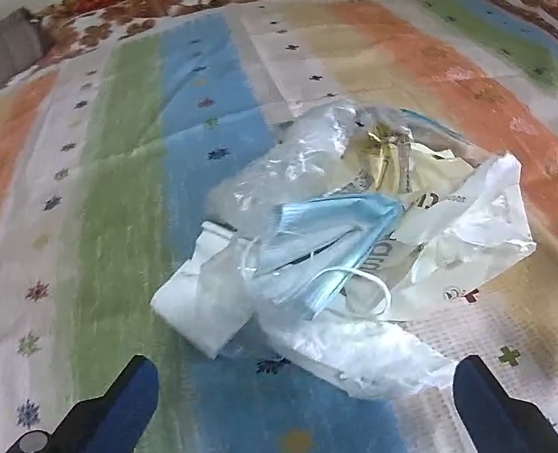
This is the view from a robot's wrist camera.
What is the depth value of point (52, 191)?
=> 416 millimeters
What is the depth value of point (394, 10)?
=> 689 millimeters
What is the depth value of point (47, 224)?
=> 376 millimeters
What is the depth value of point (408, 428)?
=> 205 millimeters
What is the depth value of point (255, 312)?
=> 266 millimeters
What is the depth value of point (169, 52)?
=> 637 millimeters
